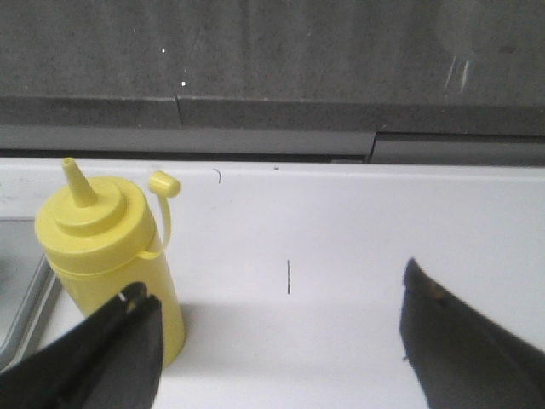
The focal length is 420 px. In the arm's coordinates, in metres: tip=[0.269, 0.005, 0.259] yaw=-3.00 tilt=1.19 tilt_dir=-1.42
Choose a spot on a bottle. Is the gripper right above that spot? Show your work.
Bottle: pixel (95, 226)
Spot straight below the gripper: below the picture
Offset right in the picture ≈ -0.096 m
Offset up in the picture ≈ 0.089 m
Picture right, in the arm's axes = (cos(yaw), sin(yaw)) = (cos(-3.00), sin(-3.00)) = (-0.990, -0.141)
Picture up, in the arm's axes = (-sin(yaw), cos(yaw)) = (0.141, -0.990)
Move = offset right × picture right + offset up × picture up = -0.096 × (-0.990, -0.141) + 0.089 × (0.141, -0.990) = (0.108, -0.075) m
Goal = tip + move = (0.269, 0.005) + (0.108, -0.075) = (0.377, -0.070) m
Length of the move = √(0.108² + (-0.075)²) = 0.131 m
Lined up (within 0.02 m)? 0.131 ≥ 0.02, so no
